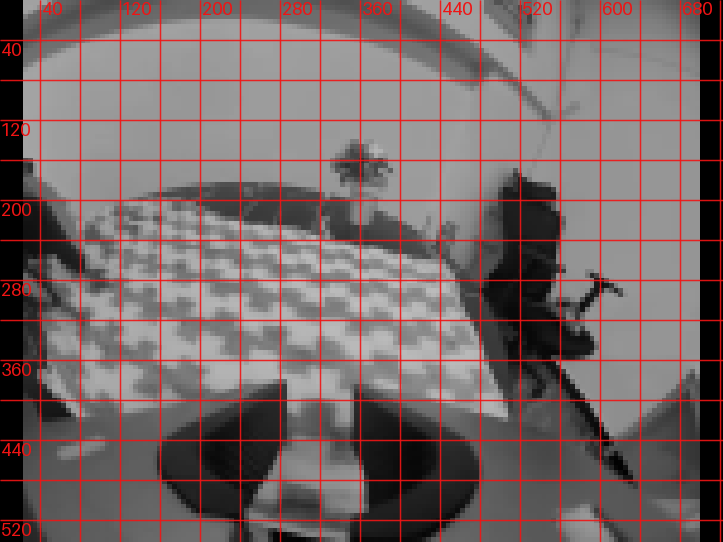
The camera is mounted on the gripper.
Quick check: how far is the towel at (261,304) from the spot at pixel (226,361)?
6.8 centimetres
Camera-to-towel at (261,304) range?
19.3 centimetres
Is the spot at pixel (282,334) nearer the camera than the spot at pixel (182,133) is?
yep
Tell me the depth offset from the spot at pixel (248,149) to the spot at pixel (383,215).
-15.9 centimetres
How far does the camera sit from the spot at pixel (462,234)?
142.1 centimetres
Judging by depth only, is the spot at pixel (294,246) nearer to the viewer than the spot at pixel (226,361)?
nope
